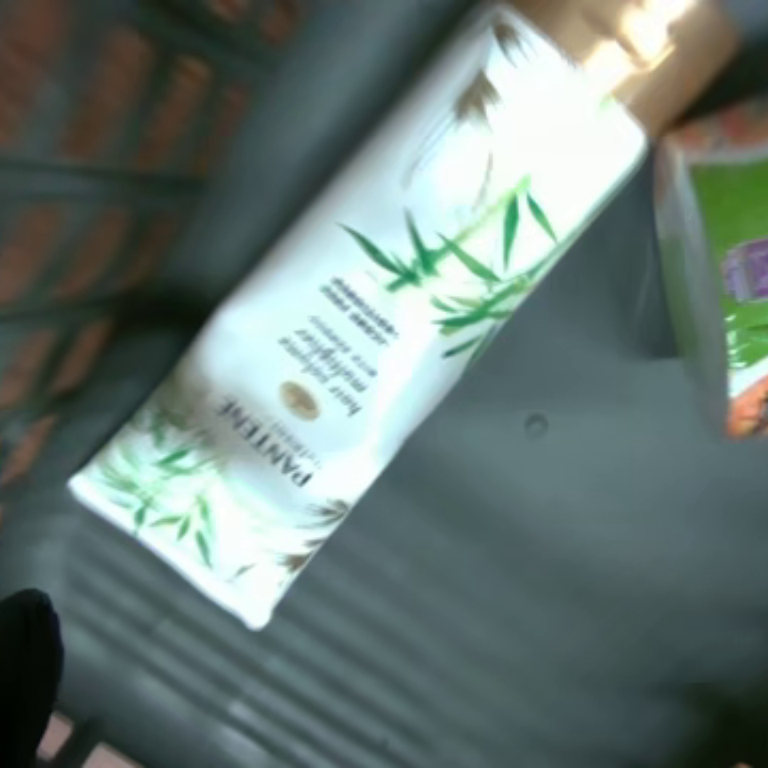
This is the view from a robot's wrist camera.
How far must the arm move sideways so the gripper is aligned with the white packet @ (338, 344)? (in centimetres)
2 centimetres to the left

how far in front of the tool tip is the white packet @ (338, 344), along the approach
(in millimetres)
86 millimetres

